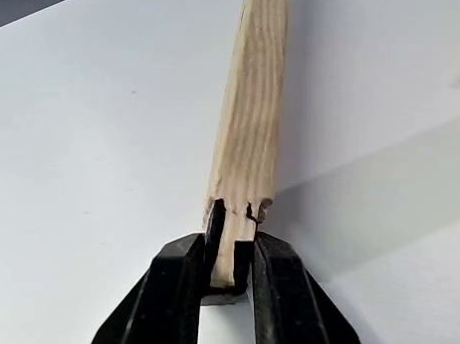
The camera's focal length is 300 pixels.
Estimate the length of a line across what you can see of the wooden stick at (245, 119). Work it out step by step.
Physical size: about 2.2 cm
Edges: (222, 117), (278, 124)
Size in pixels = sqrt((278 - 222)^2 + (124 - 117)^2) = 56 px
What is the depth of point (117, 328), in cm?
6.2
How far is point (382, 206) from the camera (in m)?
0.13
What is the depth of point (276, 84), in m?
0.12
